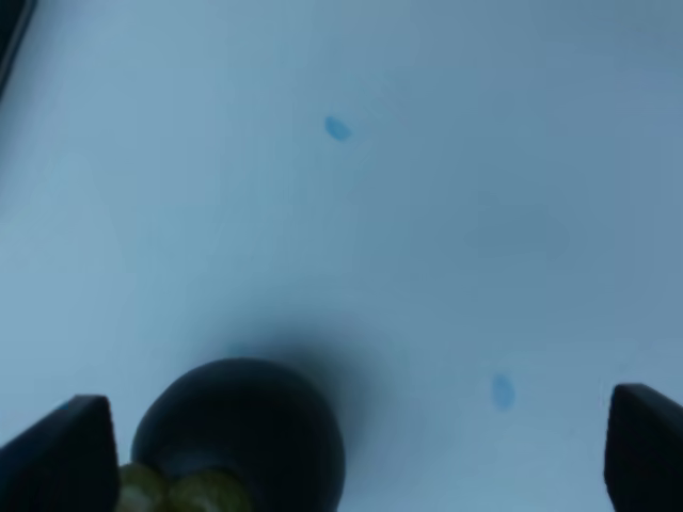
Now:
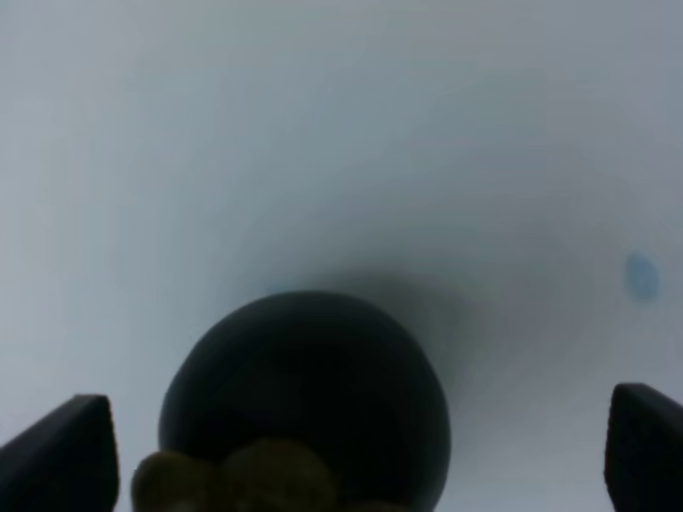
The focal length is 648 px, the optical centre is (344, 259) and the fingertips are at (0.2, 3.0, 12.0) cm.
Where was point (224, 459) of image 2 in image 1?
[178, 479]
